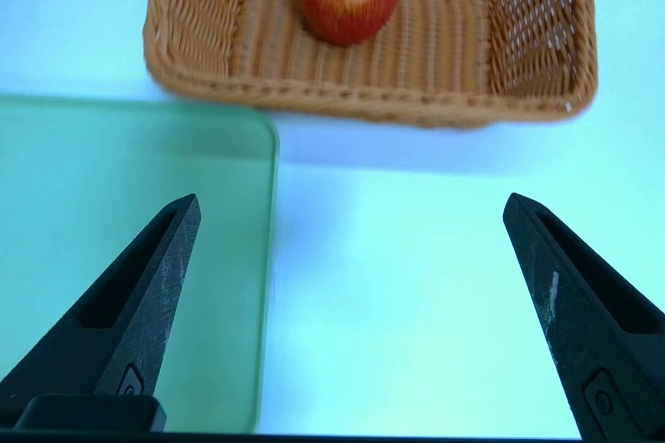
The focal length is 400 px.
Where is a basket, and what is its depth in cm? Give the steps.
Pixel: (374, 101)
Edges: (146, 64), (596, 64)
Size in the image = 596 − 146 = 450 px
Actual size ≈ 29.2 cm
Distance = focal length × actual size ÷ size in the image = 400 × 29.2 ÷ 450 = 26.0 cm
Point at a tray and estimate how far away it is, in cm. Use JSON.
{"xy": [72, 184], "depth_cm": 31.9}
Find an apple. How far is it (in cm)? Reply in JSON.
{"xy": [350, 18], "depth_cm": 30.2}
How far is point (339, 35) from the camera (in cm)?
32.1
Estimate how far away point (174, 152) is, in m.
0.327
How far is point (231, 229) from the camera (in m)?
0.315
